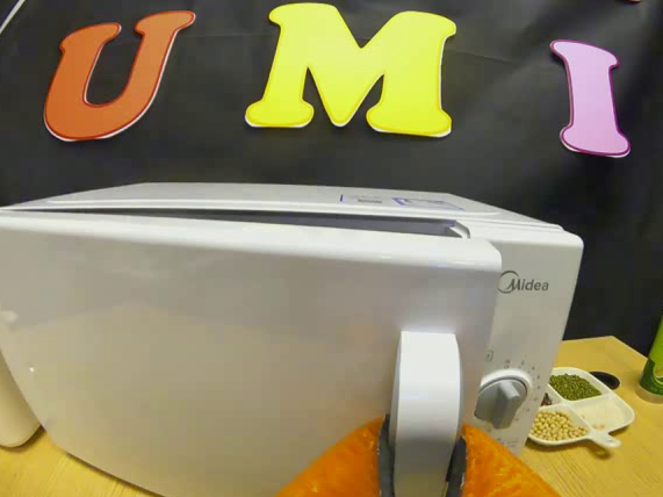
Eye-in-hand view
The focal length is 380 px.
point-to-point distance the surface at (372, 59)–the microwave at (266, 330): 61.8 cm
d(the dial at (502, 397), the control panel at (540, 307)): 6.3 cm
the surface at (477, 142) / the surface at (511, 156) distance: 6.9 cm
